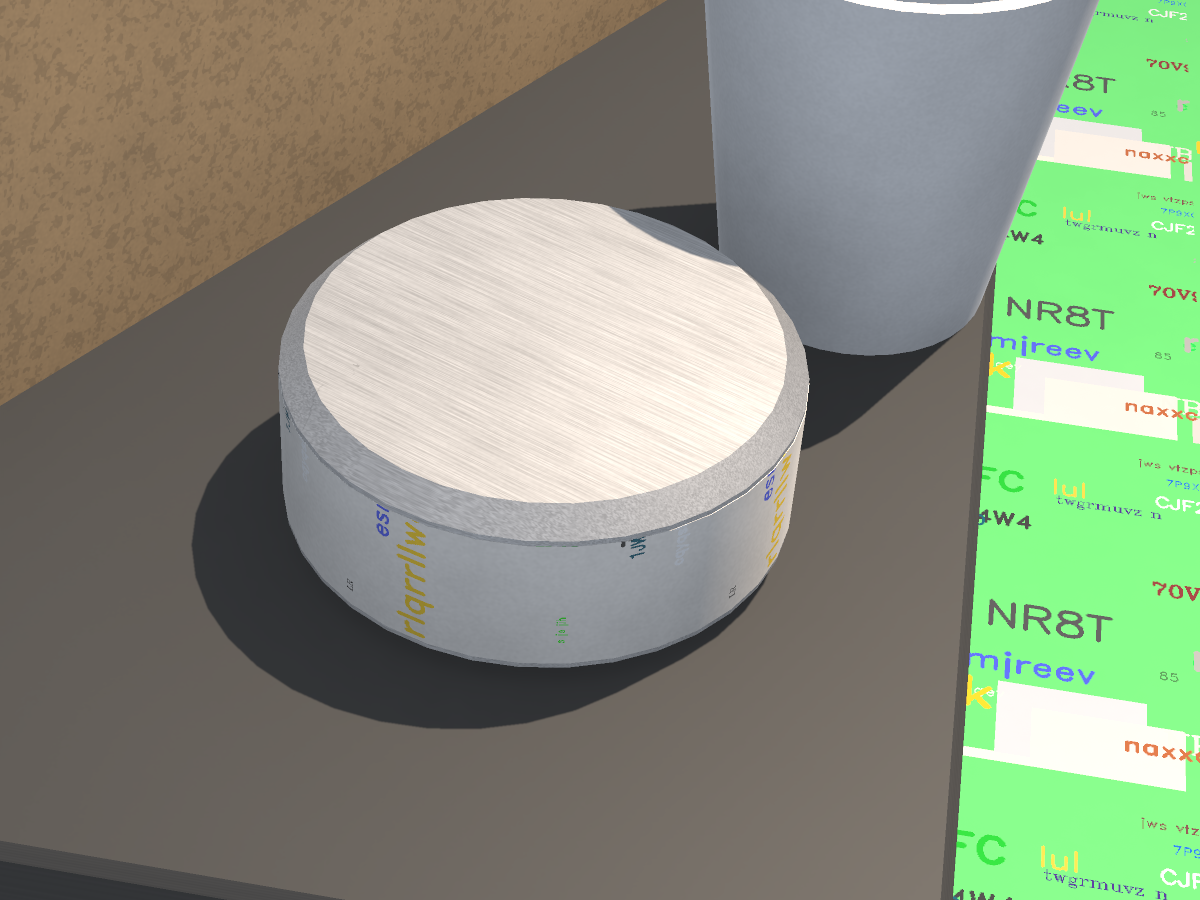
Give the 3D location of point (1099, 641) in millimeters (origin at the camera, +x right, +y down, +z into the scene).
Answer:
(298, 114, 1425)

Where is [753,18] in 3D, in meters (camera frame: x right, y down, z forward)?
(0.025, -0.071, 0.395)

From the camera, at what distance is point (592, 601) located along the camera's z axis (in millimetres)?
361

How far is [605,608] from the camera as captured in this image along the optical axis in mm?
362

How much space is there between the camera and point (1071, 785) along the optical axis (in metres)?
1.339

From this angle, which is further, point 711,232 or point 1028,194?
point 1028,194

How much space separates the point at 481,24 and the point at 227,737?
176 mm

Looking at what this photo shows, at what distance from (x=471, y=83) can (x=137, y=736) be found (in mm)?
176

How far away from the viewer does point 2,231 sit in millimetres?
394

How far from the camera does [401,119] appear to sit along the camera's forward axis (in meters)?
0.469

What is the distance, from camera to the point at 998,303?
1668mm

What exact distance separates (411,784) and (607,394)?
6.7 cm

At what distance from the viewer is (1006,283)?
1.686 meters

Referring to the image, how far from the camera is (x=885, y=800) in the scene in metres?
0.358

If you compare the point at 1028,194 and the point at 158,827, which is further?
the point at 1028,194

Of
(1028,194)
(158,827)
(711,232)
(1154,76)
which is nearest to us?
(158,827)

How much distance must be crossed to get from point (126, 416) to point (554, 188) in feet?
0.341
